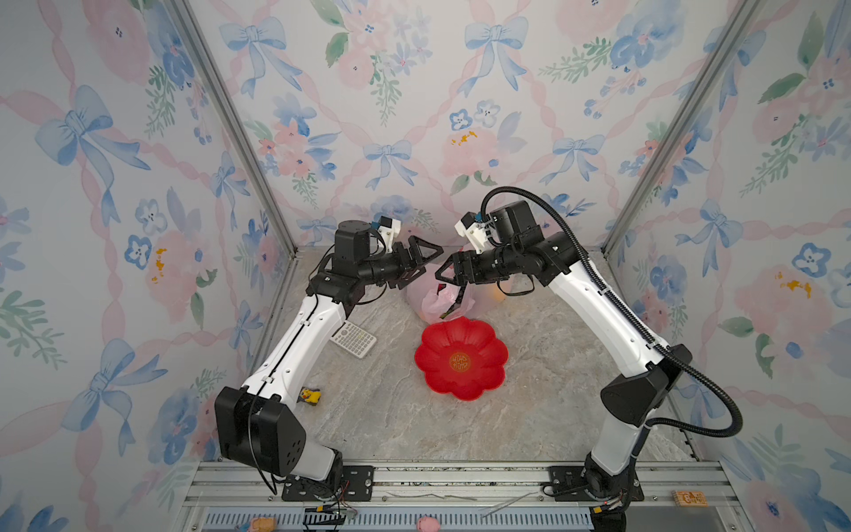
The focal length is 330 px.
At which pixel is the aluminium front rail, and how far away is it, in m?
(686, 495), 0.734 m
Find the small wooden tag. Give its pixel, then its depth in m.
(686, 498), 0.732 m
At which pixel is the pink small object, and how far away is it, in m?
(426, 523), 0.691 m
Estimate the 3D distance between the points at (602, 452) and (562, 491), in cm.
18.3
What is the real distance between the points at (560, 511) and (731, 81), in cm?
106.1
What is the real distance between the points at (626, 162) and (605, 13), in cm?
42.2
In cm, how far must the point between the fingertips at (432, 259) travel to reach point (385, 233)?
11.8
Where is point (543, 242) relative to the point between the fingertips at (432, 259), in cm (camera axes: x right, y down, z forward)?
17.8, -1.2, -20.5
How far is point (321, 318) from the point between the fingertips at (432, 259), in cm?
30.6
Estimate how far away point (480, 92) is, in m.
0.876
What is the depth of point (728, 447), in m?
0.754
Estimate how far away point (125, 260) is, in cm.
57.2
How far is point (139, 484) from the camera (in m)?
0.614
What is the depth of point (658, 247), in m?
1.038
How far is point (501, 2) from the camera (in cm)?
73.9
